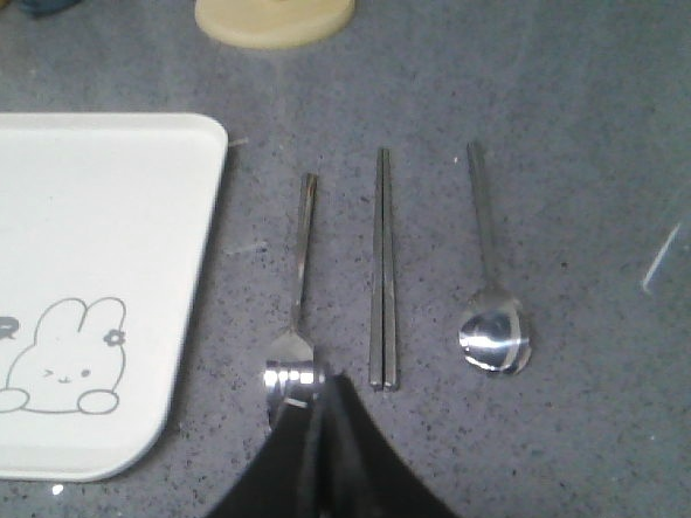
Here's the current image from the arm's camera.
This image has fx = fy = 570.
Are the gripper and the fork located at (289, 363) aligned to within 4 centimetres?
Nope.
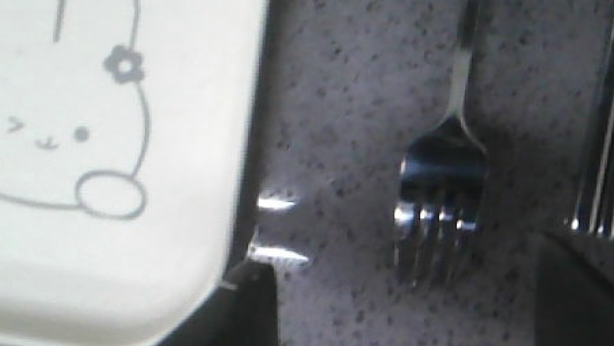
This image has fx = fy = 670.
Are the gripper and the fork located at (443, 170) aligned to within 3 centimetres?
Yep.
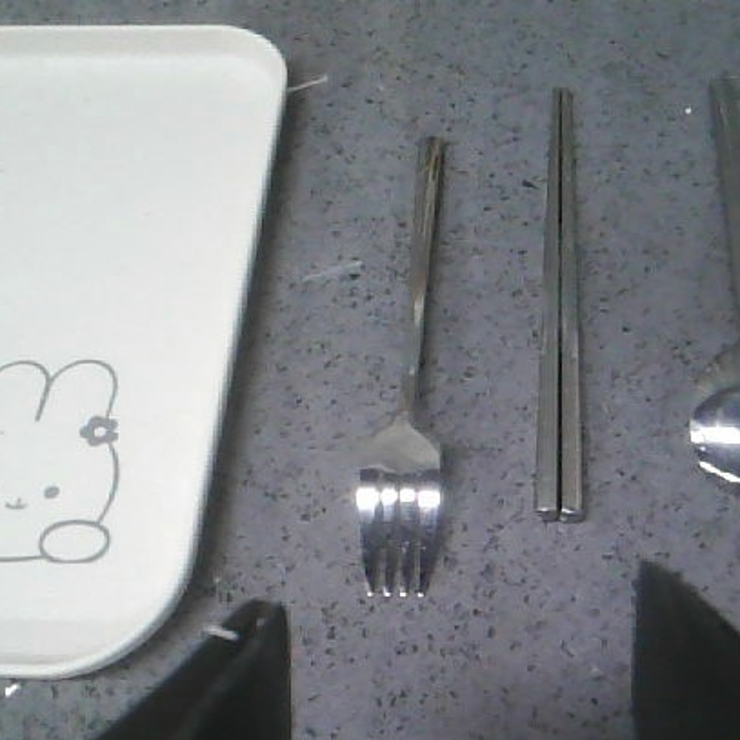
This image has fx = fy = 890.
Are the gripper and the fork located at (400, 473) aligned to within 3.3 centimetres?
Nope.
